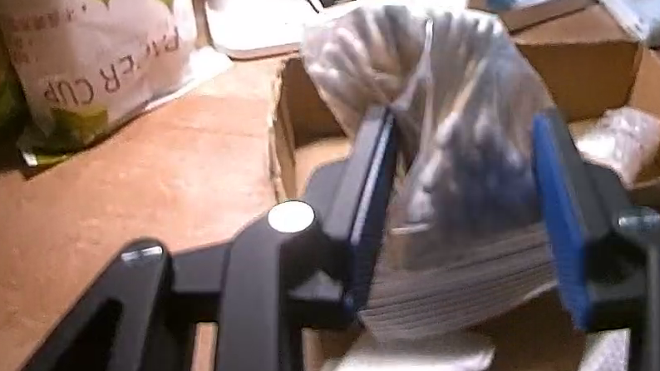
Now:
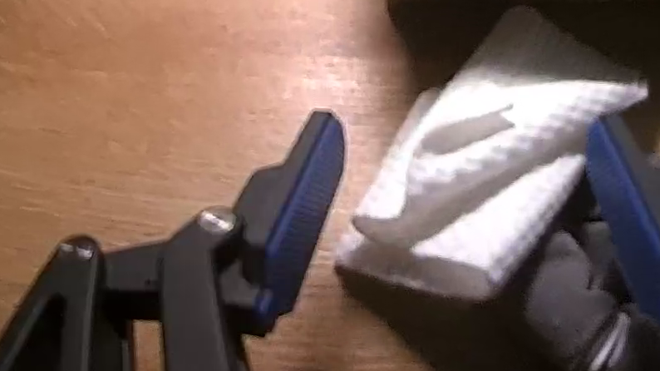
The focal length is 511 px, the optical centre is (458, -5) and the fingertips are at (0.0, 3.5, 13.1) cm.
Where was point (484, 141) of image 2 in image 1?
out of view
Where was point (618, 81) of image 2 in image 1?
[463, 358]
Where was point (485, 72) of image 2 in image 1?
[362, 357]
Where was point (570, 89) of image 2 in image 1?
out of view
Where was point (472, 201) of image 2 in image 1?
out of view
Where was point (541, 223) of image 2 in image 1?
out of view
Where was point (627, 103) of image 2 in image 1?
out of view
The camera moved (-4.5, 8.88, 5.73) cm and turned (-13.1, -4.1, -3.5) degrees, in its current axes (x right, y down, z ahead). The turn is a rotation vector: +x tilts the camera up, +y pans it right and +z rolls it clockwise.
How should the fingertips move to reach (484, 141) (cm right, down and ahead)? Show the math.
In image 1: out of view, so can't triangulate
Depth by eye ≈ 12.9 cm
Right of the camera = (x - centre x) * depth / focal length = (484 - 458) * 12.9 / 511 = 0.7 cm
Down from the camera = (y - centre y) * depth / focal length = (141 - (-5)) * 12.9 / 511 = 3.7 cm
Offset = (right, down, depth) - fingertips = (0.7, 3.7, 12.9) - (0.0, 3.5, 13.1) = (0.7, 0.2, -0.2) cm
Between the fingers? yes
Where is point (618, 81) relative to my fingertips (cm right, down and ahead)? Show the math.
In image 1: (463, 358)
Lens distortion: too large to triangulate
Depth by eye ≈ 17.1 cm
Right of the camera ≈ 5.6 cm
Down from the camera ≈ 3.0 cm
Offset = (right, down, depth) - fingertips = (5.6, 3.0, 17.1) - (0.0, 3.5, 13.1) = (5.6, -0.5, 4.0) cm
Between the fingers? no
